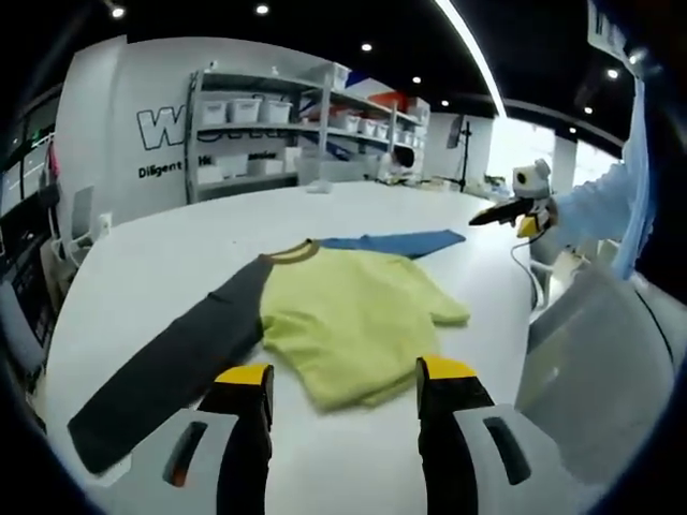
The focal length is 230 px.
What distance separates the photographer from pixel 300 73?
7.890 feet

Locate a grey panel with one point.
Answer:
[602, 365]

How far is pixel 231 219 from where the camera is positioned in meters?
0.64

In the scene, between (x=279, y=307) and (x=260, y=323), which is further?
(x=279, y=307)

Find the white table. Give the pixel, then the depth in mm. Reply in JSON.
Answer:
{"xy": [161, 251], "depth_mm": 411}

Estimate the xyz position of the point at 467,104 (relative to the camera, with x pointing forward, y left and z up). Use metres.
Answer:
(4.139, -2.981, 3.785)

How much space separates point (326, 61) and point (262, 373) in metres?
3.97

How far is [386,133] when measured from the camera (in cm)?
334.2

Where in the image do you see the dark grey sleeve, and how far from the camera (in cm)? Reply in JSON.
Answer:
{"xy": [172, 371], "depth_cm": 16.6}

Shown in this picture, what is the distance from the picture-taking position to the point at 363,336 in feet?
0.85

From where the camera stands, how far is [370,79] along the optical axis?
3.28 m

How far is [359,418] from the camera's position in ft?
0.54

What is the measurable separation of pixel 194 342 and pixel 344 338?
0.593 feet

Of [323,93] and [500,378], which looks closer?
[500,378]

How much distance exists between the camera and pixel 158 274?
329mm

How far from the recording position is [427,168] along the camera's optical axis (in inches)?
197.23

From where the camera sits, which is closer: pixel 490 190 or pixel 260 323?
pixel 260 323

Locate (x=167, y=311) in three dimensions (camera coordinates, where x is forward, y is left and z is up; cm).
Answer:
(24.9, 26.1, -8.0)

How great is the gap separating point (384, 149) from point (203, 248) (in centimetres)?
417.3

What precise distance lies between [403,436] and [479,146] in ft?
19.91
